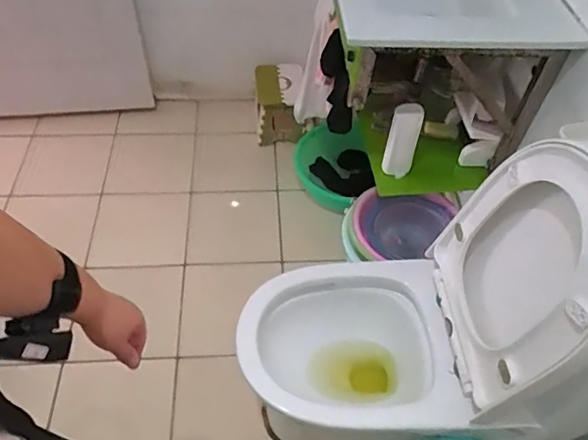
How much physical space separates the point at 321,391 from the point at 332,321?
16.3 cm

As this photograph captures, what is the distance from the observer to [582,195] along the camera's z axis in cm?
75.7

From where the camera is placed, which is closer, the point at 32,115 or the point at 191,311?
the point at 191,311

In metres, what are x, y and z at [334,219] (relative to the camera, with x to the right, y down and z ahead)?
(0.145, -0.001, 1.801)

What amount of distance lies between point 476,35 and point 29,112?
5.717ft

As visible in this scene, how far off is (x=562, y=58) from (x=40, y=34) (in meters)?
1.744

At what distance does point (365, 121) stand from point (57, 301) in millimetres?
1168

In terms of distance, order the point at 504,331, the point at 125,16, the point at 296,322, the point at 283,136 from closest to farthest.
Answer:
1. the point at 504,331
2. the point at 296,322
3. the point at 125,16
4. the point at 283,136

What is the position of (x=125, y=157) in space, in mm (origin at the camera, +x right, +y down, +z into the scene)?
(-676, -252, 2014)

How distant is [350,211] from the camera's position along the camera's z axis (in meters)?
1.420

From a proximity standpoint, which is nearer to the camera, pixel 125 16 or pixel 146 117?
pixel 125 16

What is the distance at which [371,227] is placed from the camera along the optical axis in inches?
56.08

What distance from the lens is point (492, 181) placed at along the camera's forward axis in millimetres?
925

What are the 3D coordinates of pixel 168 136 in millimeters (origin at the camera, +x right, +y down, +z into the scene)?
(-499, -333, 2000)

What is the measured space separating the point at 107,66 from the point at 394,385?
5.042 ft

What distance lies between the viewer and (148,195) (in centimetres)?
190.2

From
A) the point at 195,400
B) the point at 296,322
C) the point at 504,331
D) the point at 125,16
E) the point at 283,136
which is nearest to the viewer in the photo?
the point at 504,331

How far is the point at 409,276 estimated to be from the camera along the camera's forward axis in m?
1.115

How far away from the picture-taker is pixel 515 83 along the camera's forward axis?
1.145 m

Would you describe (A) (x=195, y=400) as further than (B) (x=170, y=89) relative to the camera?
No

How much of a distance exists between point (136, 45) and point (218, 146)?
478mm

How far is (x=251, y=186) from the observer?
1.929 m

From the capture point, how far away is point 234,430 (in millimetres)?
1296
